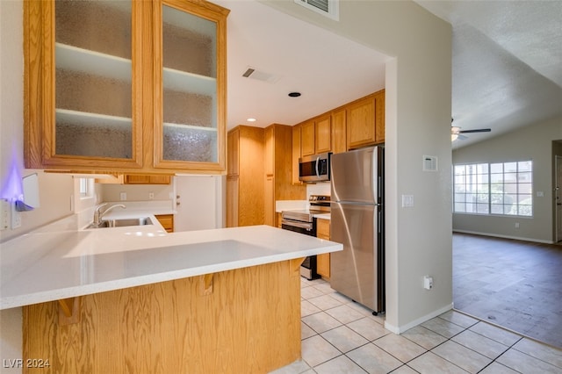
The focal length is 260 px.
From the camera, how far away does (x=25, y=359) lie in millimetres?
1109

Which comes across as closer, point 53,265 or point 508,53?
point 53,265

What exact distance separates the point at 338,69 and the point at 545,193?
6574mm

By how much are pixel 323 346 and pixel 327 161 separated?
2.23 meters

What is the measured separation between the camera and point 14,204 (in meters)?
1.19

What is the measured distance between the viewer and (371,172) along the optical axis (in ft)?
8.39

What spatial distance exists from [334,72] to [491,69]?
2380 millimetres

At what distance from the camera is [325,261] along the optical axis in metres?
3.41

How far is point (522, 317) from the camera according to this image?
2477 millimetres

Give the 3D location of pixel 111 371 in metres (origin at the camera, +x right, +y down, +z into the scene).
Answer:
(-0.84, 0.92, 1.28)

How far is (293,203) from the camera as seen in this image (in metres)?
4.43

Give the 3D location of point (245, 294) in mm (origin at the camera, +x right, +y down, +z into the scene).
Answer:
(-226, 684, 1639)

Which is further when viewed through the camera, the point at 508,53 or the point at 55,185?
the point at 508,53

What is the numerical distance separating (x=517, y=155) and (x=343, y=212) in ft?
20.3

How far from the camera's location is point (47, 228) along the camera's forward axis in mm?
1717

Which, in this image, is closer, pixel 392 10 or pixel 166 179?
pixel 392 10

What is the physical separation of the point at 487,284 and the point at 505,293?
0.95ft

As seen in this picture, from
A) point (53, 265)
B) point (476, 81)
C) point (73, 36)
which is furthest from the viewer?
point (476, 81)

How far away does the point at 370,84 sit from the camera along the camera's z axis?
2766 millimetres

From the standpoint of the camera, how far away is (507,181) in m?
6.54

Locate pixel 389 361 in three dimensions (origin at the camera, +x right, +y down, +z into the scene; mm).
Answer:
(786, 1263, 1868)

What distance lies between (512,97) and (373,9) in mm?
3833

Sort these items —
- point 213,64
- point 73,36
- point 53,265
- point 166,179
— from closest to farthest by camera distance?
1. point 53,265
2. point 73,36
3. point 213,64
4. point 166,179
